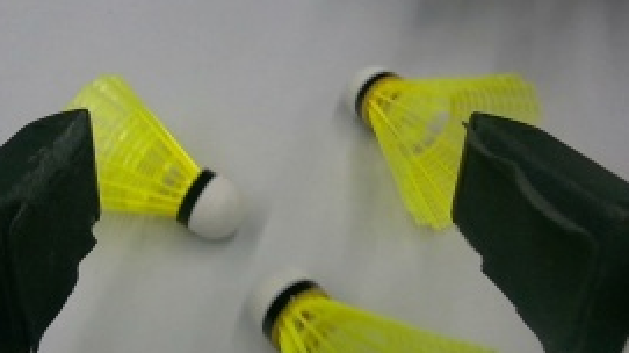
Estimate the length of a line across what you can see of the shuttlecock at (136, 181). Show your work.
Real span ≈ 4.0 cm
Endpoints: (109, 210), (175, 141)
Span in the image = sqrt((175 - 109)^2 + (210 - 141)^2) = 95 px
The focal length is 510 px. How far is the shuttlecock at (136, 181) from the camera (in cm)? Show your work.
Distance from the camera = focal length * real span / span in the image = 510 * 4.0 / 95 = 21.5 cm
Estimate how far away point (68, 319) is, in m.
0.208
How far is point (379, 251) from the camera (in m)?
0.207
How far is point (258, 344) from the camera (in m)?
0.190
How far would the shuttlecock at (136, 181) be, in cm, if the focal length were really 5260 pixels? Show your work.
Distance from the camera = focal length * real span / span in the image = 5260 * 4.0 / 95 = 221.5 cm
